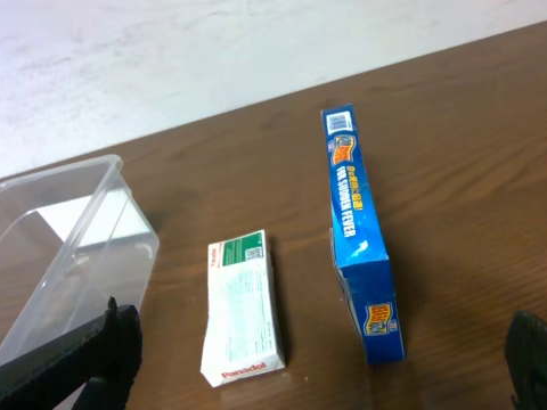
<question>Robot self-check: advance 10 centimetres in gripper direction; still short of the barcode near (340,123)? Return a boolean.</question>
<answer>true</answer>
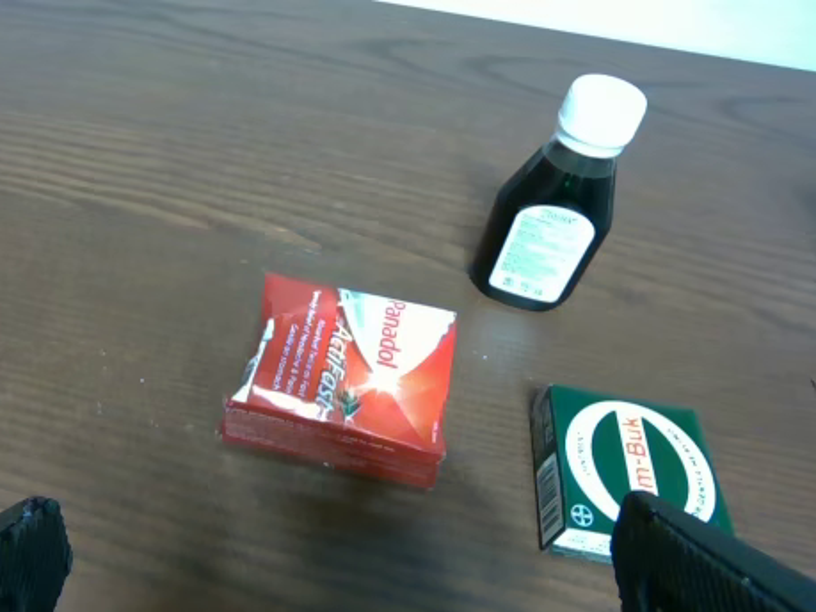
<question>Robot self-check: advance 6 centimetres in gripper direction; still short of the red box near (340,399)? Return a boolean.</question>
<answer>true</answer>
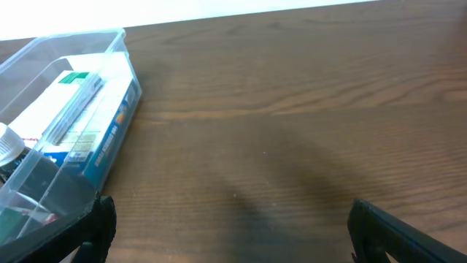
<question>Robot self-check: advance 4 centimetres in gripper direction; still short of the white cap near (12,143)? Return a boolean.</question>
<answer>true</answer>
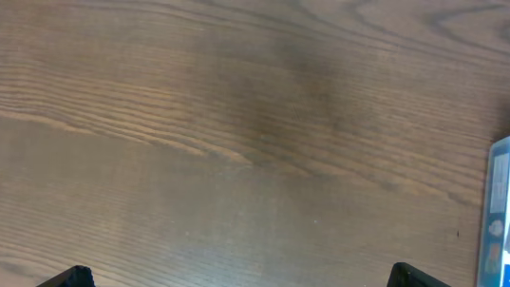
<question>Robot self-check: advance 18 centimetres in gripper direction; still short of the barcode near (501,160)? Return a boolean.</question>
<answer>true</answer>
